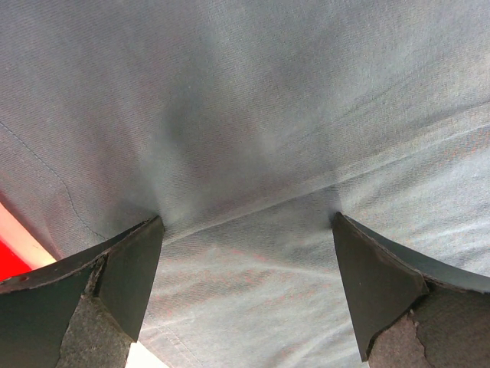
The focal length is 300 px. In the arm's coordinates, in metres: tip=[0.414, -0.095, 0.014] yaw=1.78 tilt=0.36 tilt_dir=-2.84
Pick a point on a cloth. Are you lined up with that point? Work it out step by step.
Cloth: at (237, 119)
Going straight down, the gripper lands at: (246, 215)
Error right in the image ≈ -0.004 m
Error up in the image ≈ 0.051 m
Image right, in the arm's axes = (cos(yaw), sin(yaw)) = (cos(1.78), sin(1.78)) = (-0.208, 0.978)
Image up, in the arm's axes = (-sin(yaw), cos(yaw)) = (-0.978, -0.208)
Move = error right * image right + error up * image up = -0.004 * (-0.208, 0.978) + 0.051 * (-0.978, -0.208) = (-0.049, -0.015) m
Goal = tip + move = (0.414, -0.095) + (-0.049, -0.015) = (0.365, -0.110) m
Distance to move = sqrt((-0.049)^2 + (-0.015)^2) = 0.051 m
Lined up (within 0.02 m)? 0.051 >= 0.02, so no
